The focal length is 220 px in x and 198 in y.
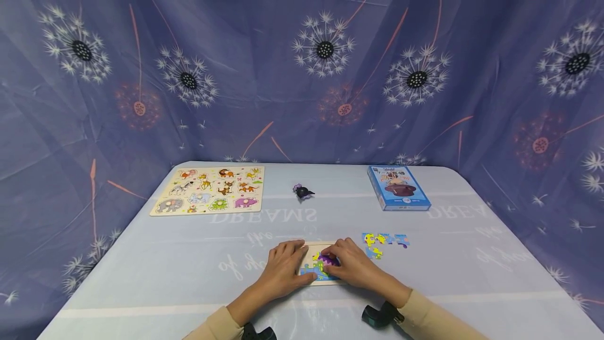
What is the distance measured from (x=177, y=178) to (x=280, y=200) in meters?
0.346

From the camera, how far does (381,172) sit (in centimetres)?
72.5

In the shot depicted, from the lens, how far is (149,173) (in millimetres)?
661

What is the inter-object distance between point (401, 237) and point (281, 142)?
46.7 cm

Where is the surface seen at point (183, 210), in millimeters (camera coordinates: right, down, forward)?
(-323, 121, 601)

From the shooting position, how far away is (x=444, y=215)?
618mm

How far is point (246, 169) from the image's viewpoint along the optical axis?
75.9 cm

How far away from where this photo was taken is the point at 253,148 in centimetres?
75.1

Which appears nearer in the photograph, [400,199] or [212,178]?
[400,199]

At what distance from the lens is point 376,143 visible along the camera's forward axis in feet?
2.458

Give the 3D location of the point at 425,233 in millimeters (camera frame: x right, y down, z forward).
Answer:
(323, 181, 568)

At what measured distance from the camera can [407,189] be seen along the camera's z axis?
0.652 m

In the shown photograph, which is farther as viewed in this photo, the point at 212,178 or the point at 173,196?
the point at 212,178

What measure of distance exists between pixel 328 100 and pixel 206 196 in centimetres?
47.1

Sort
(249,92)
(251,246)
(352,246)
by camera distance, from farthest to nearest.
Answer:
(249,92), (251,246), (352,246)

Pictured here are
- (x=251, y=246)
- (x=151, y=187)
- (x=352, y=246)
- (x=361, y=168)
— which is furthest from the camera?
(x=361, y=168)

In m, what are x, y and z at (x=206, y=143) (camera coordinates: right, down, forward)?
(-0.328, -0.104, 0.755)

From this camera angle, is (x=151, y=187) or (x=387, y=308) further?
(x=151, y=187)

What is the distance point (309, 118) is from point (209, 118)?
306mm

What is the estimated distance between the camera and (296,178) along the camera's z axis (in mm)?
736

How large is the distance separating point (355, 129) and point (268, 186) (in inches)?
13.45

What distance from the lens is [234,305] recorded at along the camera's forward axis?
365 mm

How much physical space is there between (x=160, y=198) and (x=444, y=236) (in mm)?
781
